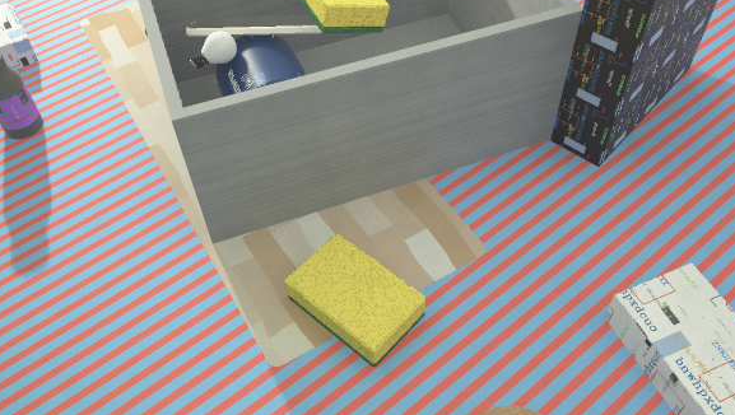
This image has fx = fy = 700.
camera depth of the bottle at (7, 96): 74.8 cm
direct distance the box at (649, 1)–the bulb at (215, 50): 39.4 cm
farthest of the spot at pixel (161, 70) and the spot at pixel (206, 78): the spot at pixel (206, 78)
depth at the bulb at (215, 50): 67.6 cm
closest between the box at (649, 1) and the spot at pixel (578, 126): the box at (649, 1)
